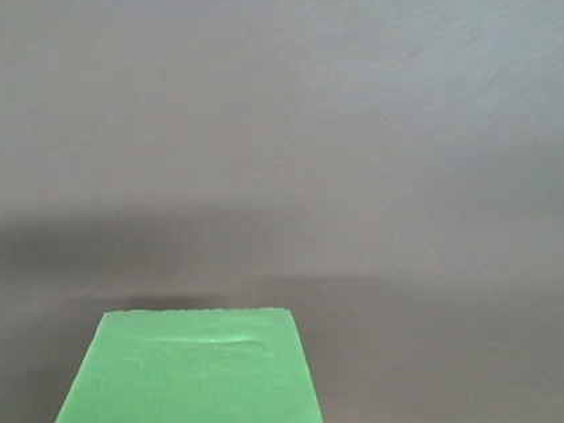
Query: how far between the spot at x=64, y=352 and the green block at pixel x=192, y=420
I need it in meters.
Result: around 0.153 meters
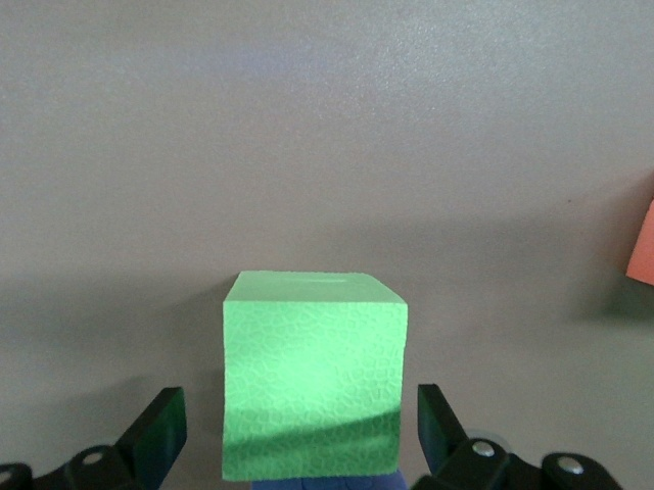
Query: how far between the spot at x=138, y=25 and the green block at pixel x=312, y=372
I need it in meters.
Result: around 0.152 meters
